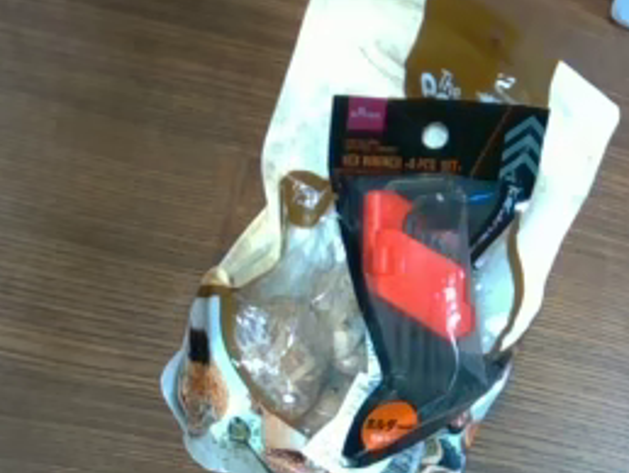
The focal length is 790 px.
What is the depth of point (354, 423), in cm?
27.6
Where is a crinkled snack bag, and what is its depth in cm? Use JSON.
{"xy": [364, 310], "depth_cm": 29.3}
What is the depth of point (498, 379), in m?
0.30
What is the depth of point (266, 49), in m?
0.33
